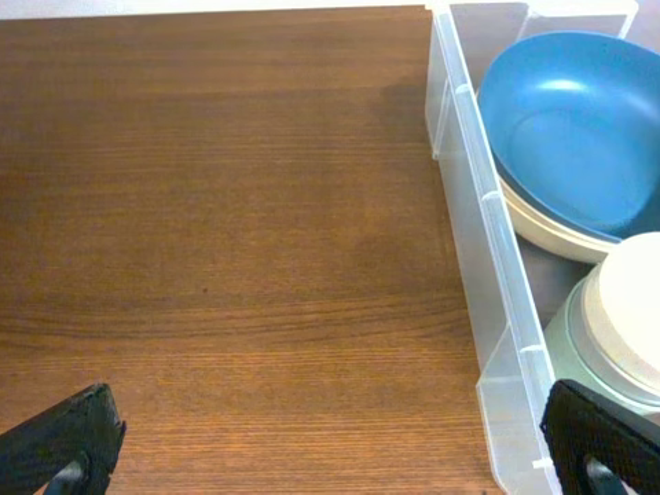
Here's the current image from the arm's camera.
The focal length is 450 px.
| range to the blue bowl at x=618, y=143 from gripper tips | 39.9 centimetres |
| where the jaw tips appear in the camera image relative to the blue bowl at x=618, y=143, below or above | below |
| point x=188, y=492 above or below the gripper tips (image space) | below |
